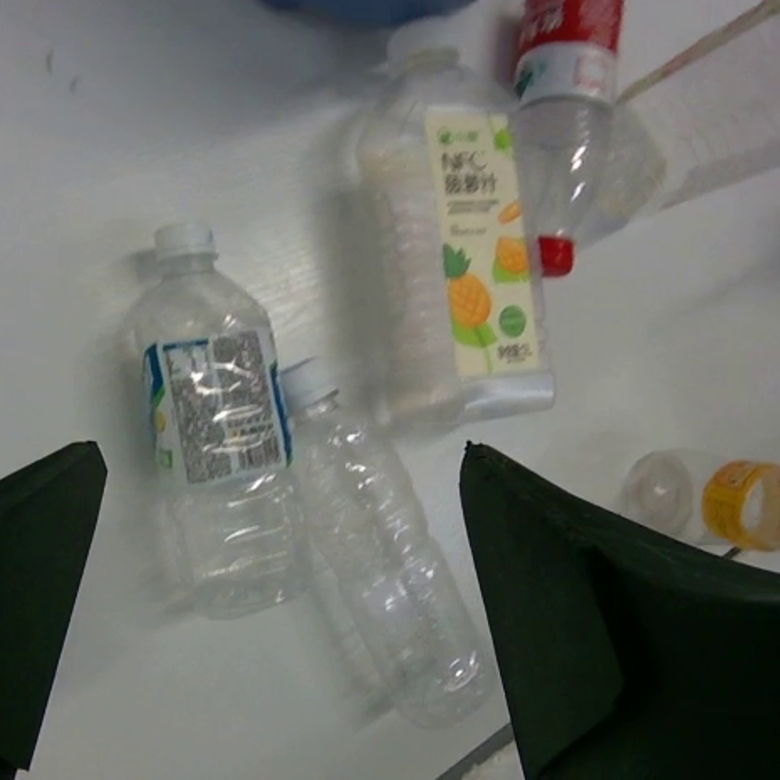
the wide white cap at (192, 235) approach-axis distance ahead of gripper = 18.5 centimetres
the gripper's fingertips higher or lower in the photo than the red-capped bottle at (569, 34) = lower
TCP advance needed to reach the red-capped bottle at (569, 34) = 34.0 centimetres
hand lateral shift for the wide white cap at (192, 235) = 4.8 centimetres left
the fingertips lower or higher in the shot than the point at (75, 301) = lower
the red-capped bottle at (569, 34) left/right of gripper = right
